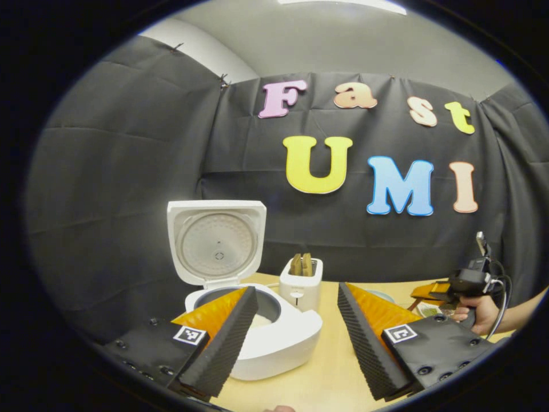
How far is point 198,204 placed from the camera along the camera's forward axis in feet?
1.365

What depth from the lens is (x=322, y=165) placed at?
0.925 m

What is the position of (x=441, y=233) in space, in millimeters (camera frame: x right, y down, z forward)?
(893, 171, 667)

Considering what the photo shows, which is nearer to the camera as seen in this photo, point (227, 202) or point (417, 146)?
point (227, 202)

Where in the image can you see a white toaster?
(301, 282)

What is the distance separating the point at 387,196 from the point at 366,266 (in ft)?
1.442

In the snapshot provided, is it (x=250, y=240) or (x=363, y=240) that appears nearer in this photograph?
(x=250, y=240)

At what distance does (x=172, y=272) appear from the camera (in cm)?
89.0

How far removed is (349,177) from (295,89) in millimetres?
772

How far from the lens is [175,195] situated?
949 millimetres

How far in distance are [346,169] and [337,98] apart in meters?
0.546

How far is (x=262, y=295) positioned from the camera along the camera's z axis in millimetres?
512

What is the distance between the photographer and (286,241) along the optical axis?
0.977 metres

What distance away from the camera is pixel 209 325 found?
0.081 metres

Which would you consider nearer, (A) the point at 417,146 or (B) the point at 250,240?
(B) the point at 250,240

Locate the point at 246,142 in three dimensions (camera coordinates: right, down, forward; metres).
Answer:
(-0.183, -0.446, 1.060)

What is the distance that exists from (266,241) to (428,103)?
55.98 inches

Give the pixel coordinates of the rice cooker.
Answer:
[265, 336]

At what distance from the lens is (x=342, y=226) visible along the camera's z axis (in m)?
0.885
